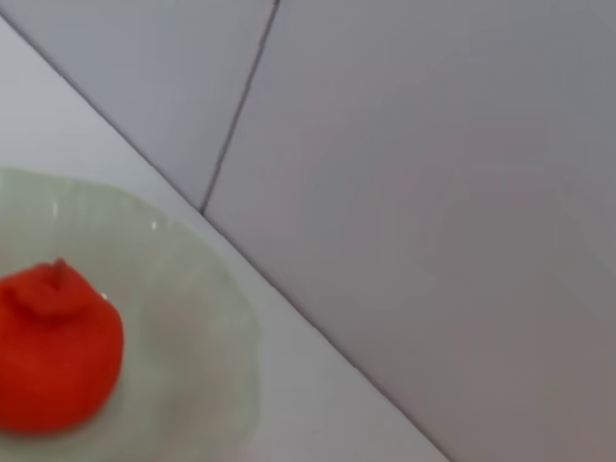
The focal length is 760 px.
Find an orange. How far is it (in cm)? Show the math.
Pixel: (33, 346)
Opposite edges: (8, 276), (62, 430)
Apparent size = sqrt((62 - 8)^2 + (430 - 276)^2) = 163 px
Physical size: about 7.7 cm
Depth = focal length * physical size / apparent size = 760 * 7.7 / 163 = 35.9 cm
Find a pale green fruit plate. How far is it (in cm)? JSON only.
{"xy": [203, 304], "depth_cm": 42.4}
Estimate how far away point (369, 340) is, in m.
0.474
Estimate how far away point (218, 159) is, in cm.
53.6
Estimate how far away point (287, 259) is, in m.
0.509
